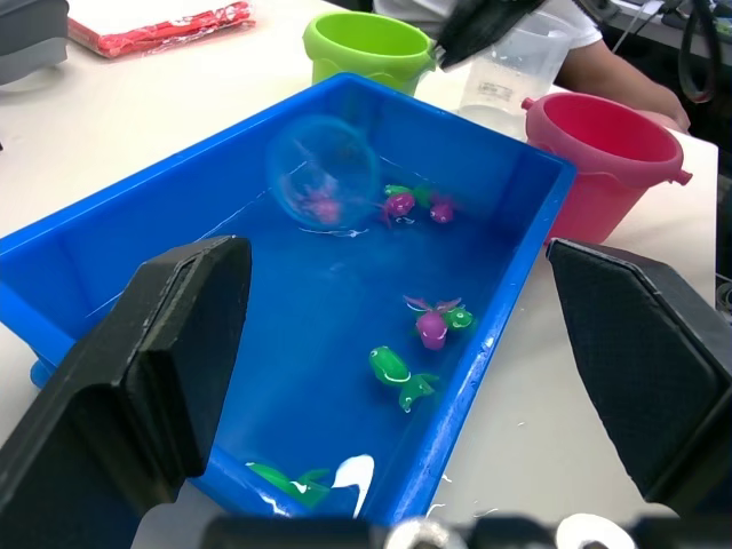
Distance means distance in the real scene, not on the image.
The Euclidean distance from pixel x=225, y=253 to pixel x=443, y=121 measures 0.283 metres.
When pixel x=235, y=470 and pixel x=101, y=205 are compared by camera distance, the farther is pixel x=101, y=205.
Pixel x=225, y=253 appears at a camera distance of 0.077 metres.
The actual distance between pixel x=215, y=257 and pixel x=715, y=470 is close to 0.078 metres.
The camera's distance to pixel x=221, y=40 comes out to 0.571 metres.
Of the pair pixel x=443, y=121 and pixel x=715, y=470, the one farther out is pixel x=443, y=121.
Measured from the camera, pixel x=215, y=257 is 0.073 metres away.
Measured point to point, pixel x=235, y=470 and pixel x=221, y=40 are 0.586 metres apart.
